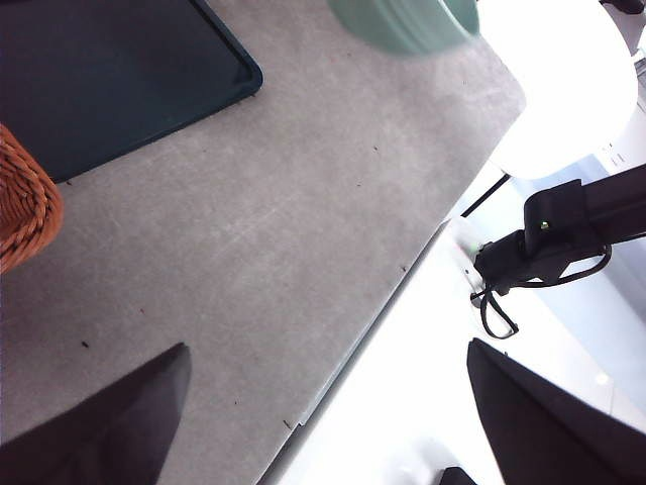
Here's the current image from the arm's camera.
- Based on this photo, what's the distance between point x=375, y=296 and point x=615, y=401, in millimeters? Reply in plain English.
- About 413 mm apart.
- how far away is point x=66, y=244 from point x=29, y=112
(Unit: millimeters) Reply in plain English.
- 108 mm
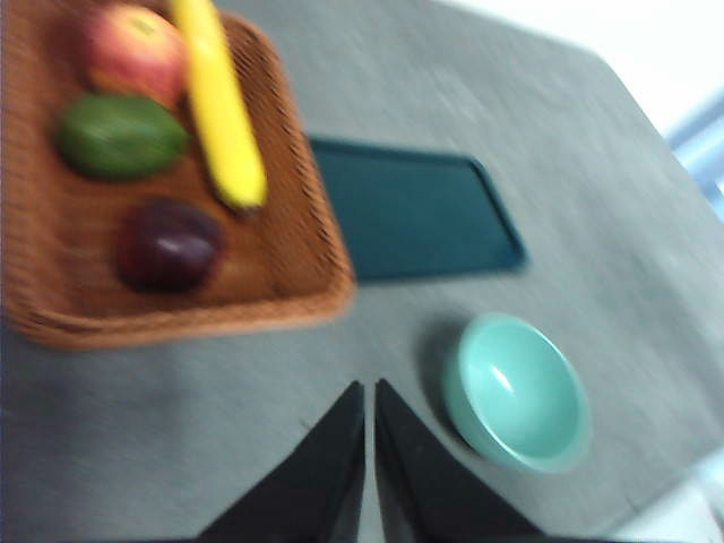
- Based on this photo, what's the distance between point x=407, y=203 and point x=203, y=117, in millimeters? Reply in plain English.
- About 218 mm apart.
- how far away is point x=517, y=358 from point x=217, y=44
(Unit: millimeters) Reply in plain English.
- 355 mm
